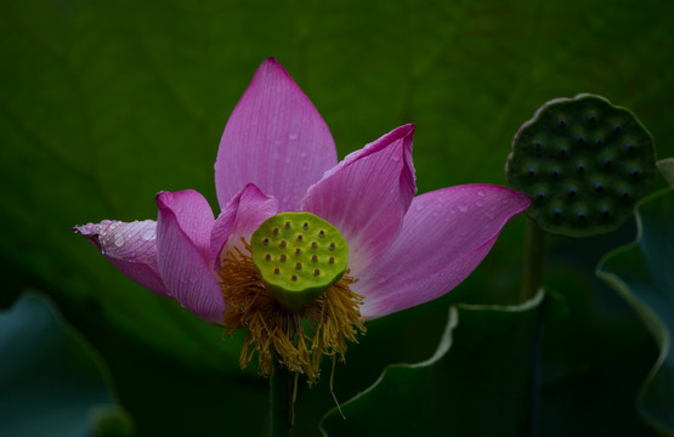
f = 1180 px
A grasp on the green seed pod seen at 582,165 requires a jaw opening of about 7.3 cm.
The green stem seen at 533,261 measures 1.1 cm across.
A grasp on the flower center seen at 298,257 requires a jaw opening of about 4.1 cm.
